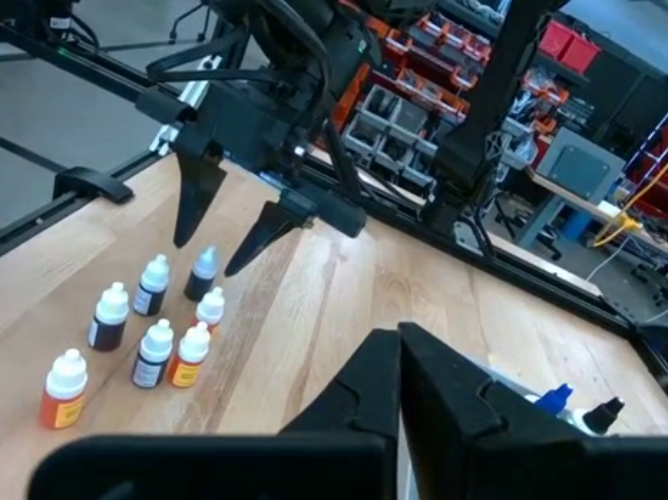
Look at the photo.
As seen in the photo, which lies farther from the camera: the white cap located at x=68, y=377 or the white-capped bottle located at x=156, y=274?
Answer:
white-capped bottle
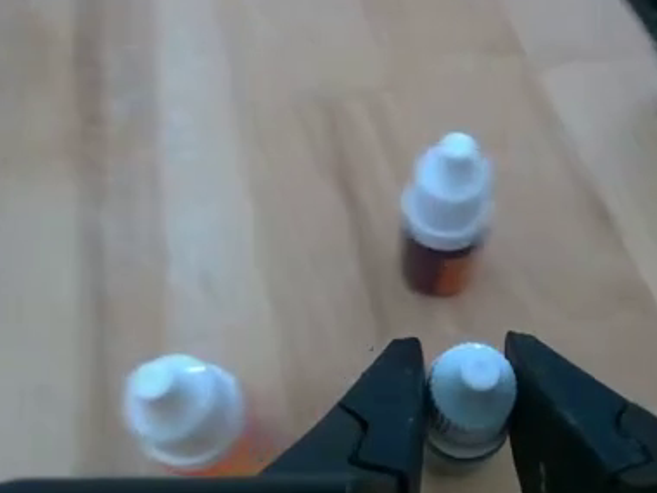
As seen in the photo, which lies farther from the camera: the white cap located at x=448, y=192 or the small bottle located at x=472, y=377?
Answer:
white cap
